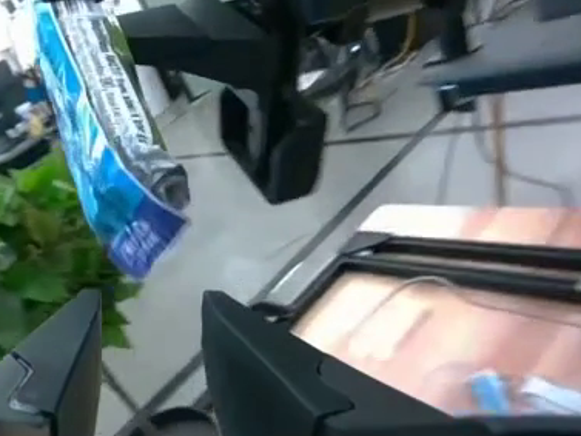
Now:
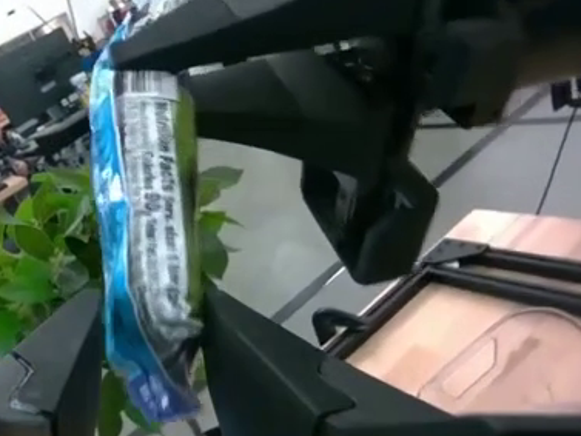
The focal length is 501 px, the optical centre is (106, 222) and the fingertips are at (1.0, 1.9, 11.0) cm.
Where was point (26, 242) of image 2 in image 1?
out of view
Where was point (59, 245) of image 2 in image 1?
out of view
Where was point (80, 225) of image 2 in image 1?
[3, 213]
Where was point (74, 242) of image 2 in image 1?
[2, 228]
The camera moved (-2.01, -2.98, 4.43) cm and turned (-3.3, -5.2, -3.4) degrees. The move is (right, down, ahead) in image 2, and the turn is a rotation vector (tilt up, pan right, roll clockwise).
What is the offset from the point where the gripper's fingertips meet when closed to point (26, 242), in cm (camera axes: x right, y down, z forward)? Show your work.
In image 1: out of view, so can't triangulate
Estimated depth ≈ 28.9 cm
Right of the camera = (x - centre x) × depth / focal length = (26 - 106) × 28.9 / 501 = -4.6 cm
Down from the camera = (y - centre y) × depth / focal length = (242 - 222) × 28.9 / 501 = 1.2 cm
Offset = (right, down, depth) - fingertips = (-4.6, 1.2, 28.9) - (1.0, 1.9, 11.0) = (-5.6, -0.7, 17.9) cm
Between the fingers? no
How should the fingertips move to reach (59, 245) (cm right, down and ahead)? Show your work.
In image 1: out of view, so can't triangulate
Estimated depth ≈ 29.2 cm
Right of the camera = (x - centre x) × depth / focal length = (59 - 106) × 29.2 / 501 = -2.7 cm
Down from the camera = (y - centre y) × depth / focal length = (245 - 222) × 29.2 / 501 = 1.3 cm
Offset = (right, down, depth) - fingertips = (-2.7, 1.3, 29.2) - (1.0, 1.9, 11.0) = (-3.7, -0.6, 18.2) cm
Between the fingers? no
